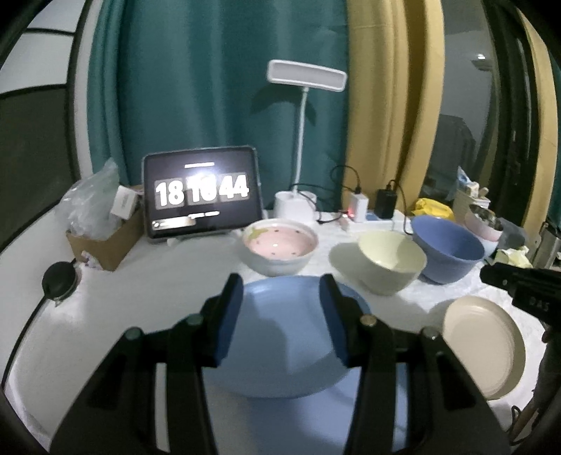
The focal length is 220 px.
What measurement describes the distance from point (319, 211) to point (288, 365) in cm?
42.2

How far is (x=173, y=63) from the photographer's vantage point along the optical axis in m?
0.327

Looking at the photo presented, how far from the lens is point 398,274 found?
0.838 ft

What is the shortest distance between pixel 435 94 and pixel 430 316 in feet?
1.614

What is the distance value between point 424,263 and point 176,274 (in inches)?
15.41

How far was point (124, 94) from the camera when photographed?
33.6 centimetres

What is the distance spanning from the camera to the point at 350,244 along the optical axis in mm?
431

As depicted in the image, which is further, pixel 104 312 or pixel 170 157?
pixel 170 157

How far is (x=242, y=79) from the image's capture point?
38.5 centimetres

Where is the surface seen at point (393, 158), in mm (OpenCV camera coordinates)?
(291, -173, 476)

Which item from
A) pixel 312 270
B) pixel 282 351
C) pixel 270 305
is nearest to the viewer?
pixel 282 351

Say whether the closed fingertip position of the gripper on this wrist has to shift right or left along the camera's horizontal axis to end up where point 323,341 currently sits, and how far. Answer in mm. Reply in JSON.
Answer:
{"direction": "right", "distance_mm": 50}

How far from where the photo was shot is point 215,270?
0.339 meters

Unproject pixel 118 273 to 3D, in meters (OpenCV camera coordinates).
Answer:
(-0.283, 0.085, 0.296)

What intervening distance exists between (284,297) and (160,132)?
44.3 centimetres

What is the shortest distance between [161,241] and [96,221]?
0.152 meters

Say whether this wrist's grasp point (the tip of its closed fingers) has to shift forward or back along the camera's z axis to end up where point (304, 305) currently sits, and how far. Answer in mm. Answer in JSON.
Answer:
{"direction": "forward", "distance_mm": 132}

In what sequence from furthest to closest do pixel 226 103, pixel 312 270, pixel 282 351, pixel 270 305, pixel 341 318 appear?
pixel 226 103 > pixel 312 270 > pixel 270 305 > pixel 282 351 > pixel 341 318

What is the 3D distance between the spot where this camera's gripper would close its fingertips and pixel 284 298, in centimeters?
15.1

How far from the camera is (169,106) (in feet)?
1.256

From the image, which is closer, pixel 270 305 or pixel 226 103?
pixel 270 305

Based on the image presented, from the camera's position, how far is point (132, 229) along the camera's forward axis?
0.354 metres

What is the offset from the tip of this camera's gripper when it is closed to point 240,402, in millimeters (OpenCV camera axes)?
(-38, 140, 26)

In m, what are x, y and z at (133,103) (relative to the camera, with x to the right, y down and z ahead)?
(-0.342, -0.288, 0.356)

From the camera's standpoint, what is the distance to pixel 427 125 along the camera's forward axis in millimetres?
392

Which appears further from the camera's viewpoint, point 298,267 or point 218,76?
point 218,76

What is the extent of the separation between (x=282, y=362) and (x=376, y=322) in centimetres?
16.1
